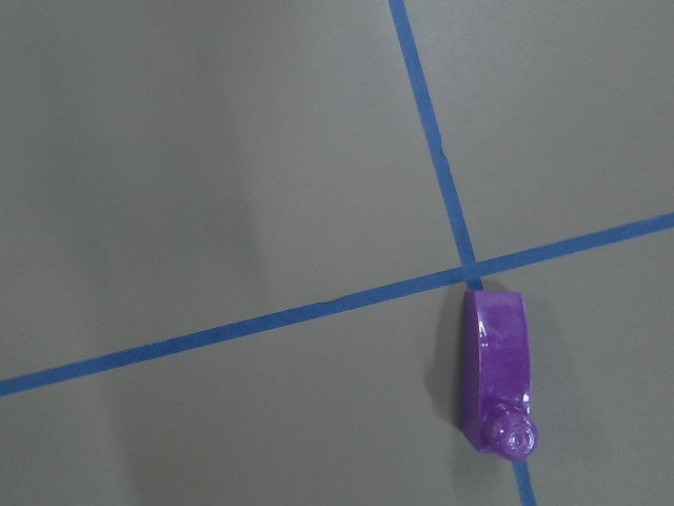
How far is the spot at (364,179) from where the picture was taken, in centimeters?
33.0 centimeters

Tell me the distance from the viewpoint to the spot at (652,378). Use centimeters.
32.6 centimeters

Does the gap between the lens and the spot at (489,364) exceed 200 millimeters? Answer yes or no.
yes

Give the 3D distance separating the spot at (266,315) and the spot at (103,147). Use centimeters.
15.9 centimeters

